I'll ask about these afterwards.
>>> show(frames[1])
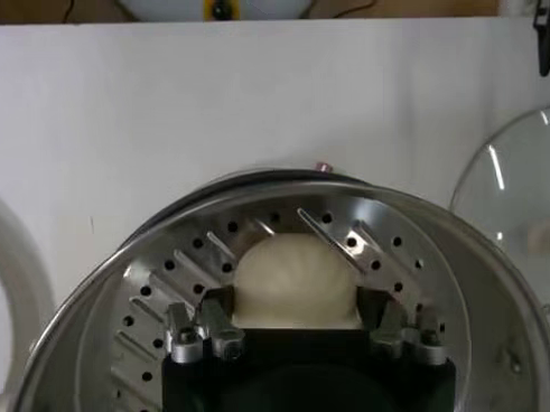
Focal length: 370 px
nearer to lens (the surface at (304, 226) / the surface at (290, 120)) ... the surface at (304, 226)
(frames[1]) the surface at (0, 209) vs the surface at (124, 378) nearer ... the surface at (124, 378)
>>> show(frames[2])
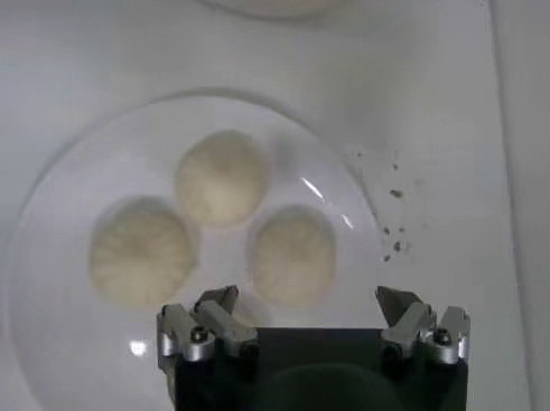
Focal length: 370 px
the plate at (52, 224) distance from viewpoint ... 30.1 centimetres
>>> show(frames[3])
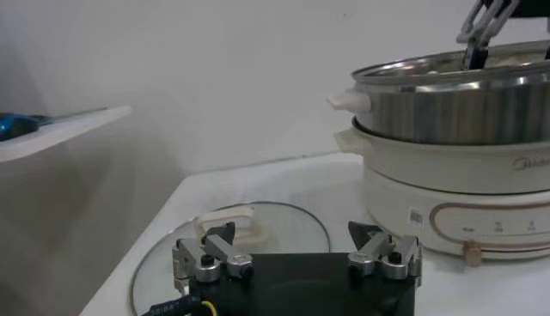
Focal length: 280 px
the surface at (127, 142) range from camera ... 73.6 centimetres
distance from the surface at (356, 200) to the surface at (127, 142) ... 59.7 centimetres
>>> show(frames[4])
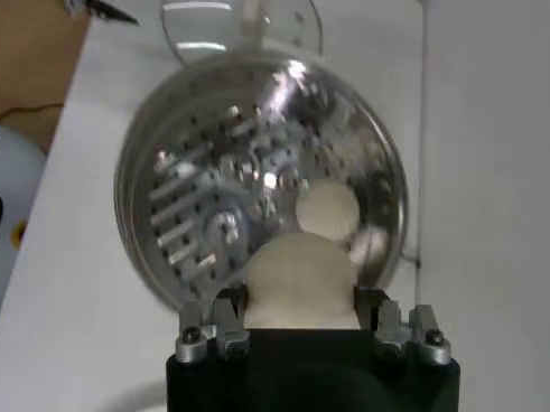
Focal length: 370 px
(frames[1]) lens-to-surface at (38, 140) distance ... 34.8 centimetres
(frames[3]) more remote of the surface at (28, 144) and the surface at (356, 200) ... the surface at (356, 200)
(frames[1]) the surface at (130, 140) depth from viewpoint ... 35.9 centimetres
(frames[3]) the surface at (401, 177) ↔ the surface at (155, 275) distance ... 35.6 centimetres
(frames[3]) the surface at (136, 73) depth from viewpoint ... 67.8 centimetres
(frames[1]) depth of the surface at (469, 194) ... 41.3 centimetres
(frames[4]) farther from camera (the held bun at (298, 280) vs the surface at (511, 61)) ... the surface at (511, 61)
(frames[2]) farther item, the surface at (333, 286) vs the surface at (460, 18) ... the surface at (460, 18)
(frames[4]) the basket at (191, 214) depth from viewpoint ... 40.6 centimetres
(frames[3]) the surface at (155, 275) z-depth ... 39.5 centimetres
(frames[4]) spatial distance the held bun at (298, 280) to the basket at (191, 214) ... 21.3 centimetres
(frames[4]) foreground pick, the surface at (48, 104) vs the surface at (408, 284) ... the surface at (408, 284)
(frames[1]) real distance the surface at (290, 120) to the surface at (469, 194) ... 22.2 centimetres
